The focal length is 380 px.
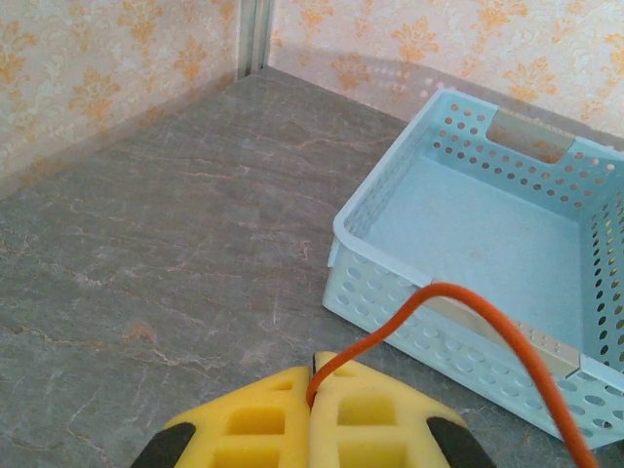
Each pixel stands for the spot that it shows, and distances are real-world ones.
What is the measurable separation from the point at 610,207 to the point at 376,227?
0.24 m

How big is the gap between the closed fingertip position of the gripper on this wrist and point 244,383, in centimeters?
15.7

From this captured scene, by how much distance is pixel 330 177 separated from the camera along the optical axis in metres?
0.40

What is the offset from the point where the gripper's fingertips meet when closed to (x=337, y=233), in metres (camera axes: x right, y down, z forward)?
(0.016, -0.036, 0.126)

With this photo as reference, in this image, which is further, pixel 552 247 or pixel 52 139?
pixel 552 247

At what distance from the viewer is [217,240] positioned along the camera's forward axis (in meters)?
0.31

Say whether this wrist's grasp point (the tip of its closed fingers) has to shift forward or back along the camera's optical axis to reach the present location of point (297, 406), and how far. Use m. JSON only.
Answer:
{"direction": "back", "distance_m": 0.025}

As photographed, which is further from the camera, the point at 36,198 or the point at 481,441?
the point at 36,198

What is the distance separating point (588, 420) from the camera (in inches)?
8.54

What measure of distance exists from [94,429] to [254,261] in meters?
0.15

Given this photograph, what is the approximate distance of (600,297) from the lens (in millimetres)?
311

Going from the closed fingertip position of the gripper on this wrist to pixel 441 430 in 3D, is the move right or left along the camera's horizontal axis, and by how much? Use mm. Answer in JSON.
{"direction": "right", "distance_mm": 20}

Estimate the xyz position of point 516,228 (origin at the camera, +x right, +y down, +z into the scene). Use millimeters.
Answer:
(215, -7, 392)

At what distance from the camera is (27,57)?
0.30 metres

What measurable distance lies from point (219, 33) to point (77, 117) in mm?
224

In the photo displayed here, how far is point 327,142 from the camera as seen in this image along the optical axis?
45.0 cm

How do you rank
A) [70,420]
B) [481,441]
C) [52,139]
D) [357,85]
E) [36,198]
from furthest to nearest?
[357,85]
[52,139]
[36,198]
[481,441]
[70,420]

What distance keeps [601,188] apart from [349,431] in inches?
17.62

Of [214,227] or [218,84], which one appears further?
[218,84]

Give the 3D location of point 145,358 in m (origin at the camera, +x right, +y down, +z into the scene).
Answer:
(-0.100, 0.076, 0.235)

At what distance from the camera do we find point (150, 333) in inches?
9.70

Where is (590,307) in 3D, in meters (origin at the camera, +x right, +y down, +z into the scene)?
(0.236, 0.061, 0.316)

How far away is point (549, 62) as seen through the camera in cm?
41.9

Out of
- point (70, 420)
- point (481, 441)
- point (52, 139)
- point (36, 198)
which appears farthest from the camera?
point (52, 139)

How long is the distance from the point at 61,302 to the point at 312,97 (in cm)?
39.9

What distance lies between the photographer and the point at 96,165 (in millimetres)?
351

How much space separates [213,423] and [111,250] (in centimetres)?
26.0
